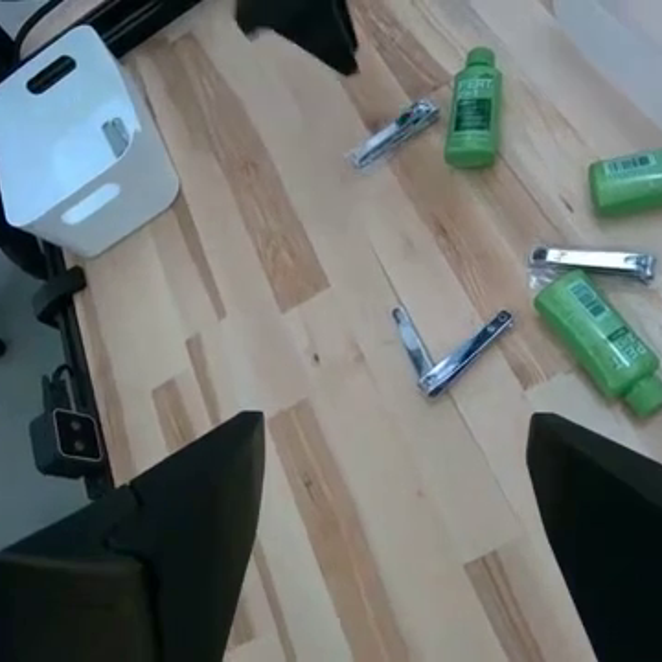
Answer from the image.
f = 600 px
Getting the green tube at <616, 357> to the white bin at <89, 182> means moving it which way on screen, right or left?
Answer:
left
Assess: is the green tube at <616, 357> too wide for a finger spread of 1.7 cm?
Answer:
Yes
On screen, must the white bin at <89, 182> move down or up to reach the green tube at <616, 357>?
Answer:
down
